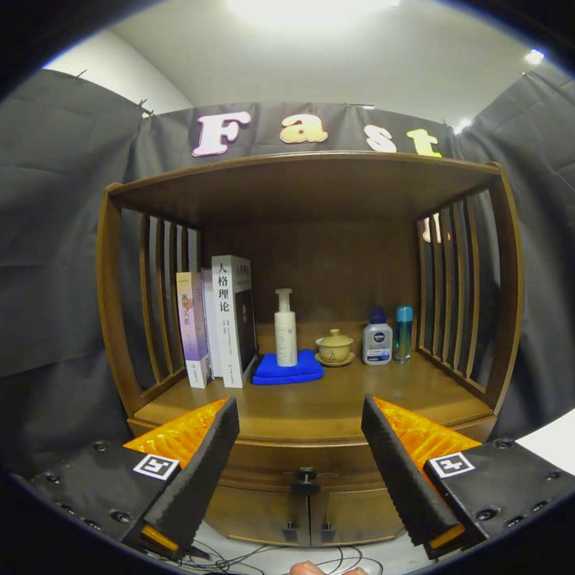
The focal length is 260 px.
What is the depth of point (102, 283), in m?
0.267
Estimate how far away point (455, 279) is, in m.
0.405
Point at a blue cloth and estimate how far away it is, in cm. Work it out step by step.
Location: (307, 372)
Edge pixels: (255, 370), (320, 364)
Size in pixels = √((320 − 255)² + (370 − 364)²) = 65 px
True size ≈ 12.5 cm
Depth = focal length × true size / size in pixels = 260 × 12.5 / 65 = 50.0 cm
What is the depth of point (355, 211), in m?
0.497
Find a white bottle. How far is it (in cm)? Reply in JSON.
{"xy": [285, 316], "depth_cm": 51.1}
